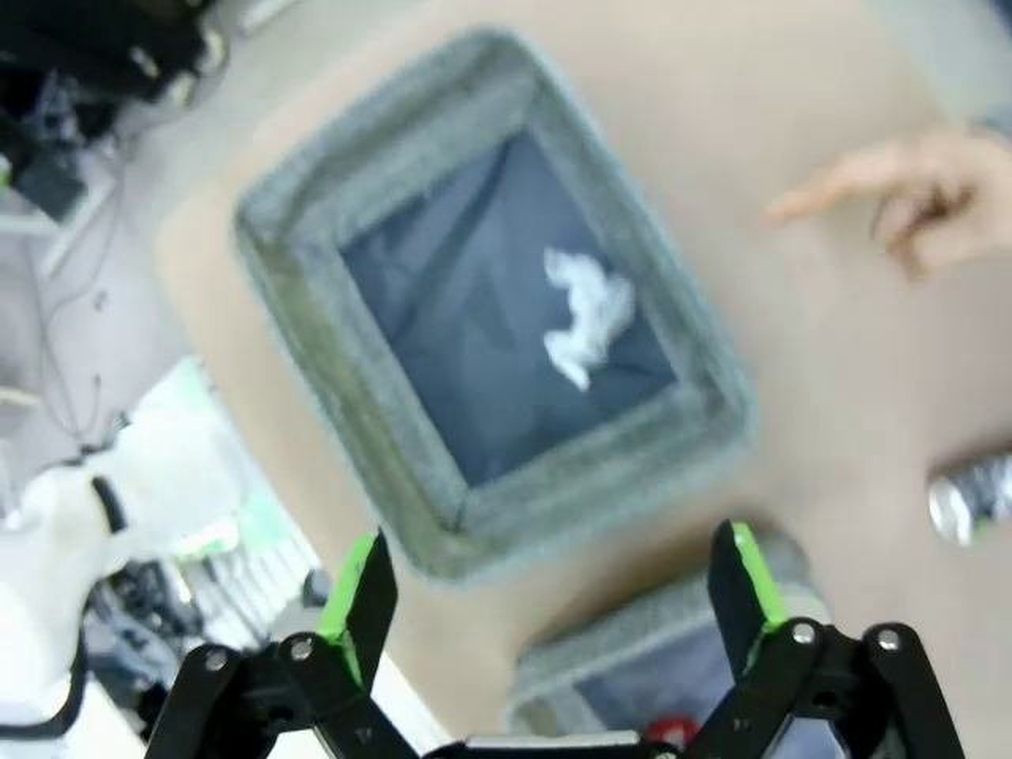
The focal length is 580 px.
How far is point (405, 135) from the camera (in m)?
0.36
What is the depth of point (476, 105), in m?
0.36
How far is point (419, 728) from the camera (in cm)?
61.8
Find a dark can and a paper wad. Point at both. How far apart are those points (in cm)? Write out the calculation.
Dark can: at (973, 498), depth ≈ 29.0 cm
Paper wad: at (585, 317), depth ≈ 33.8 cm
Difference in the image plane ≈ 28.9 cm
Depth difference = 33.8 - 29.0 = 4.8 cm
Total distance = sqrt(difference in the image plane^2 + depth difference^2) = sqrt(28.9^2 + 4.8^2) = 29.3 cm
